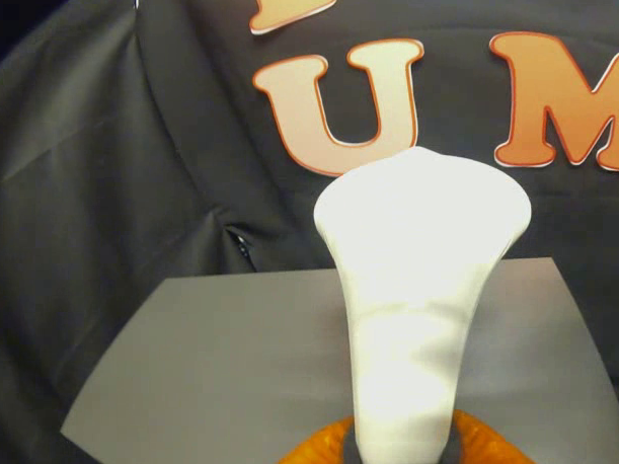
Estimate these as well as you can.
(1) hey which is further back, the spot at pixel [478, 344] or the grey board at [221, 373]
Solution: grey board at [221, 373]
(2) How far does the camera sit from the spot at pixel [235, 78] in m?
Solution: 0.729
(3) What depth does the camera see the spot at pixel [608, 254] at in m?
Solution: 0.510
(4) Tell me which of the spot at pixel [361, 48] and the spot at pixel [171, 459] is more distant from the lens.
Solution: spot at pixel [361, 48]
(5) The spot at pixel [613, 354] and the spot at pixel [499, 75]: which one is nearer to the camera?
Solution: spot at pixel [499, 75]
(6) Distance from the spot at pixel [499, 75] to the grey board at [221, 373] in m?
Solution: 0.664
